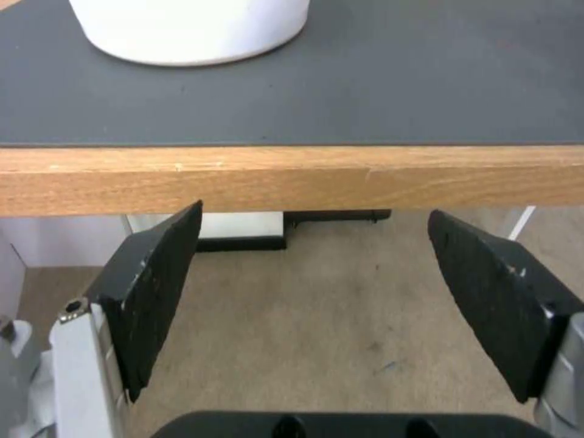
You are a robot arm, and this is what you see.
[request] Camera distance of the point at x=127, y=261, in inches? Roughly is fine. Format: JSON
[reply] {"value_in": 3}
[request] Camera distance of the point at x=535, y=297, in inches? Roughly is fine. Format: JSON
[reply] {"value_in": 3}
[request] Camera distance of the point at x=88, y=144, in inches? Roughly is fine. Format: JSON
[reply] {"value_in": 6}
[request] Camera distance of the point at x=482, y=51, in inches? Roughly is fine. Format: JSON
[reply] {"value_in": 9}
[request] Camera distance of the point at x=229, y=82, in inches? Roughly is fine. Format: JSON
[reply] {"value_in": 7}
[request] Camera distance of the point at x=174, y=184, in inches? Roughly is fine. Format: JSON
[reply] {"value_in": 6}
